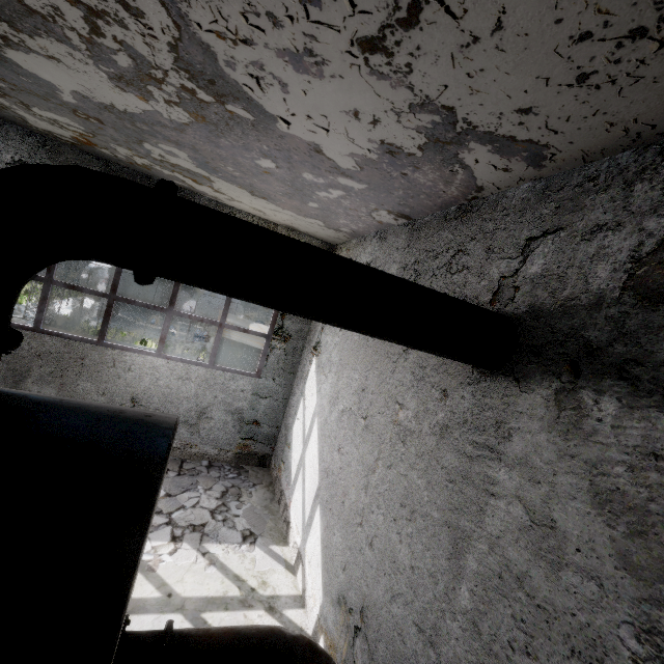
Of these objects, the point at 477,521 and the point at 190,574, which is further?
the point at 190,574

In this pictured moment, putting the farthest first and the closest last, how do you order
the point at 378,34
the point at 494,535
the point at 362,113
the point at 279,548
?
1. the point at 279,548
2. the point at 362,113
3. the point at 494,535
4. the point at 378,34

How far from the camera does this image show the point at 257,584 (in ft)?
19.3

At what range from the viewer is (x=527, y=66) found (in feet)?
7.22

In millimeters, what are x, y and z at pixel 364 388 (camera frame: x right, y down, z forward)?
(564, 975, 5727)

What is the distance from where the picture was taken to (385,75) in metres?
2.63

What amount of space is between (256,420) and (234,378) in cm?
144

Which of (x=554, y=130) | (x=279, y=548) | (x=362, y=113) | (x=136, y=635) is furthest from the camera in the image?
(x=279, y=548)

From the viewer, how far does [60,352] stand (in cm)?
790

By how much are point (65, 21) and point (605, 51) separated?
176 inches

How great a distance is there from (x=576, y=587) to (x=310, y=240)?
340 inches

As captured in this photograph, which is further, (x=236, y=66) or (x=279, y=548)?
(x=279, y=548)

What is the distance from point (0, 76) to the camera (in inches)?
190

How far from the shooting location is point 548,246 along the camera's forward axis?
312 cm

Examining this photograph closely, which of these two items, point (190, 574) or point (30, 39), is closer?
point (30, 39)

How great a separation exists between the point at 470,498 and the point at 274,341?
7.06 metres

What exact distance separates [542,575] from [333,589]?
3642 mm

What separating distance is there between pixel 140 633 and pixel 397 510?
3037 mm

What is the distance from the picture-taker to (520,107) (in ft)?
8.39

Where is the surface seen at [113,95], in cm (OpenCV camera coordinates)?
(-288, -312, 438)

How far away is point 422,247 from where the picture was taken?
5156 millimetres

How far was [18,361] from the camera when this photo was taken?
7.67m

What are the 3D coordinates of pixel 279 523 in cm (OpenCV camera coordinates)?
(-121, 442, 766)
